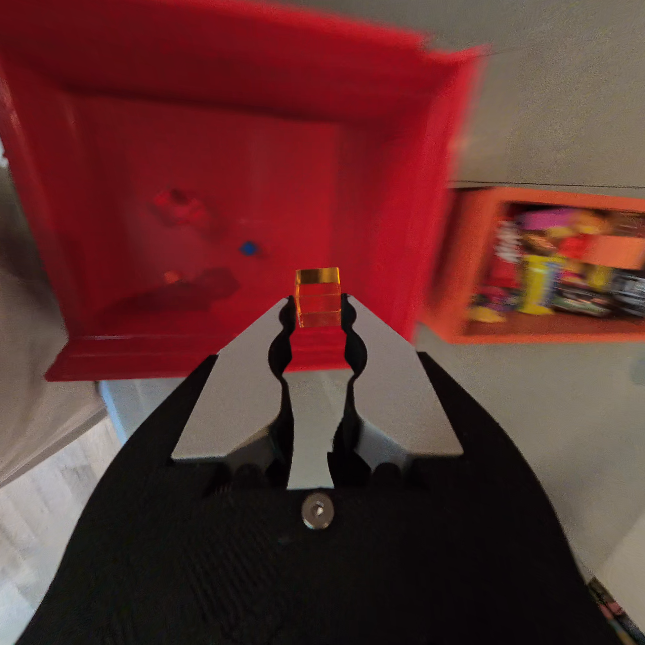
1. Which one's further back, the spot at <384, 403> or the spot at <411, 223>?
spot at <411, 223>
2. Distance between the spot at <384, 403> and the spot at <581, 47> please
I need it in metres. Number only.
0.386
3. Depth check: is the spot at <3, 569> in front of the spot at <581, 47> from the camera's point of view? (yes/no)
no
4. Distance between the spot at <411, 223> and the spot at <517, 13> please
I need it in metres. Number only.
0.205
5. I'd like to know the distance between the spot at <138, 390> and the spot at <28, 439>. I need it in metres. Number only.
0.095
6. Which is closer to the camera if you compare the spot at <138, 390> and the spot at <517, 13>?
spot at <517, 13>
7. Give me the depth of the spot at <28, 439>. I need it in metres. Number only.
0.259
